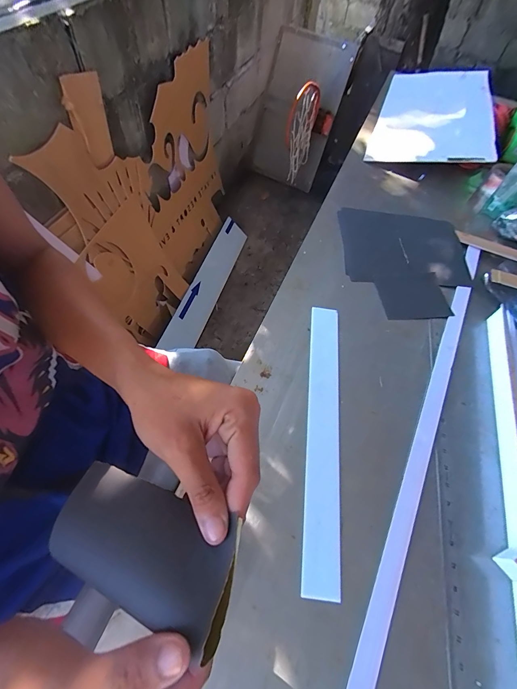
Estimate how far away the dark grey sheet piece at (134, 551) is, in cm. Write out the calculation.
Opposite edges: (49, 547), (233, 577)
Physical size: about 10.8 cm
Size in the image = sqrt((233 - 49)^2 + (577 - 547)^2) = 186 px
Focal length: about 320 px
Distance = focal length * physical size / size in the image = 320 * 10.8 / 186 = 18.6 cm
